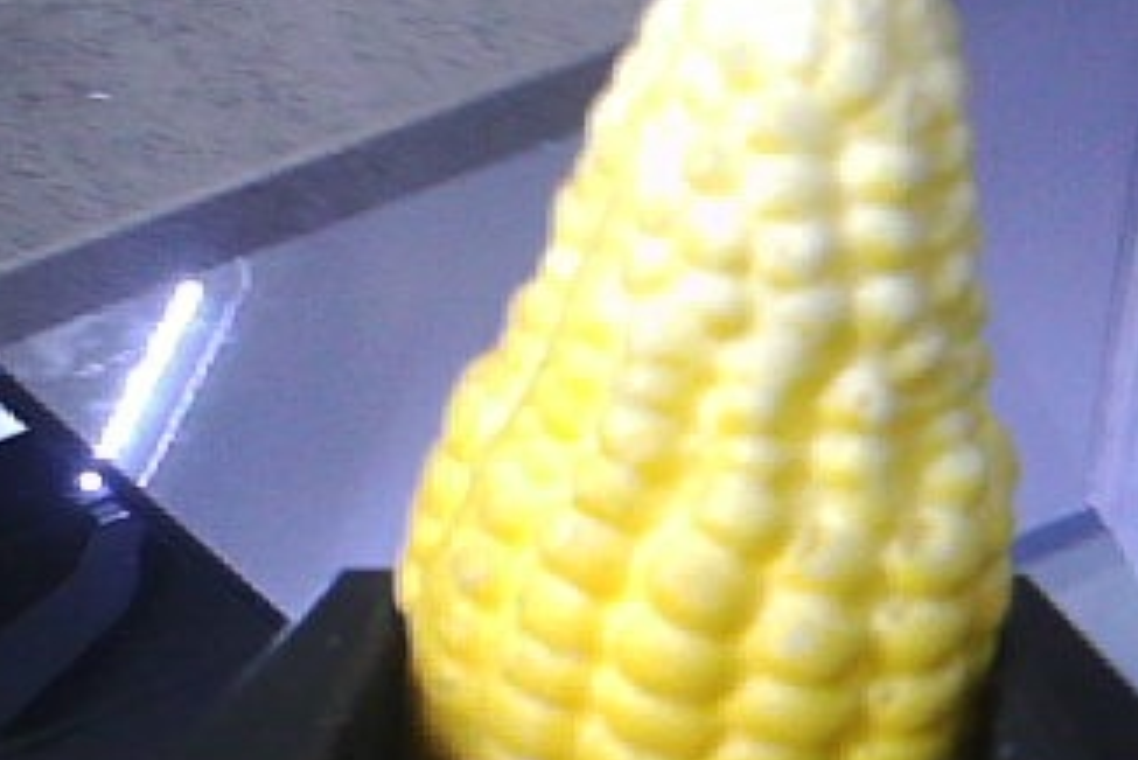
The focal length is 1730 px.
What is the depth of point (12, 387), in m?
0.53
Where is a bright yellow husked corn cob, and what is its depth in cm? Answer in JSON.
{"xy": [709, 551], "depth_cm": 9.5}
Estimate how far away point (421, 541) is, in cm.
10.8
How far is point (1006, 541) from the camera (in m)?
0.10
